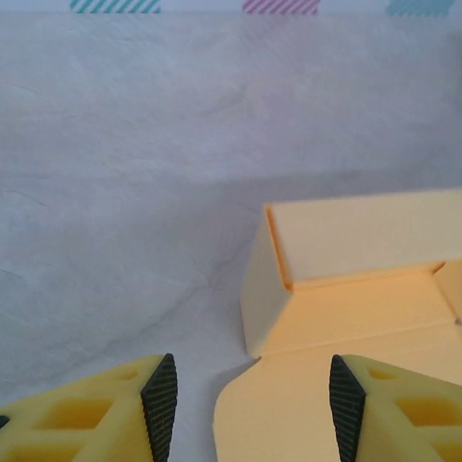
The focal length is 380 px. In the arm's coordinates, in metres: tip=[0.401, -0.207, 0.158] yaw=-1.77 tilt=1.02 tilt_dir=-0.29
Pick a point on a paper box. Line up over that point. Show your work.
Paper box: at (370, 260)
Spot straight below the gripper: (214, 427)
Offset right in the image ~ 0.056 m
Offset up in the image ~ 0.054 m
Image right, in the arm's axes = (cos(yaw), sin(yaw)) = (cos(-1.77), sin(-1.77)) = (-0.198, -0.980)
Image up, in the arm's axes = (-sin(yaw), cos(yaw)) = (0.980, -0.198)
Move = offset right * image right + offset up * image up = 0.056 * (-0.198, -0.980) + 0.054 * (0.980, -0.198) = (0.042, -0.066) m
Goal = tip + move = (0.401, -0.207) + (0.042, -0.066) = (0.443, -0.273) m
Length of the move = sqrt(0.042**2 + (-0.066)**2) = 0.078 m
Lined up already (within 0.02 m)? 0.078 >= 0.02, so no
